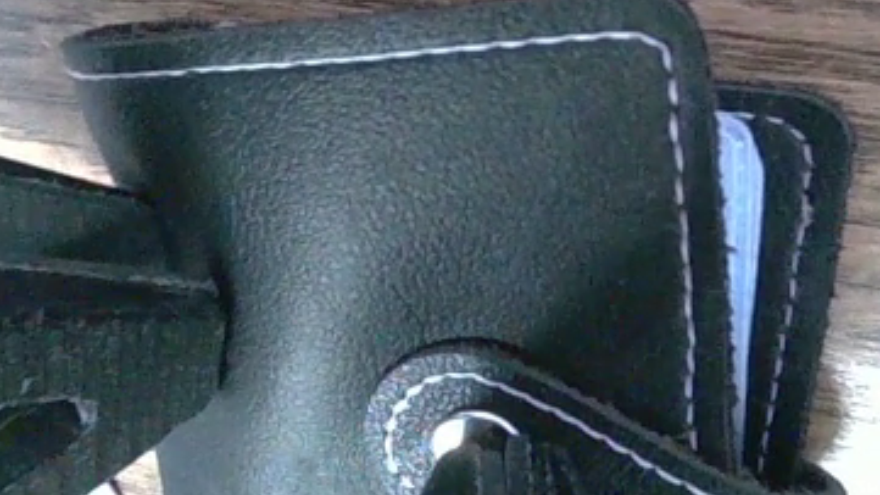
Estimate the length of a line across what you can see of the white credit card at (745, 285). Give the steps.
Physical size ≈ 2.7 cm
Endpoints: (738, 117), (750, 387)
Size in pixels = √((750 - 738)² + (387 - 117)²) = 270 px
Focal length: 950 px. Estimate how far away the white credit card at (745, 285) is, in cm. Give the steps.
Depth = focal length × physical size / size in pixels = 950 × 2.7 / 270 = 9.5 cm
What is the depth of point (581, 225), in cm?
8.4
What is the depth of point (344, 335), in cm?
9.5
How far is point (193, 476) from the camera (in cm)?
11.1
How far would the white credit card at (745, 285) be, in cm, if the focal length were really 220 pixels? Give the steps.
Depth = focal length × physical size / size in pixels = 220 × 2.7 / 270 = 2.2 cm
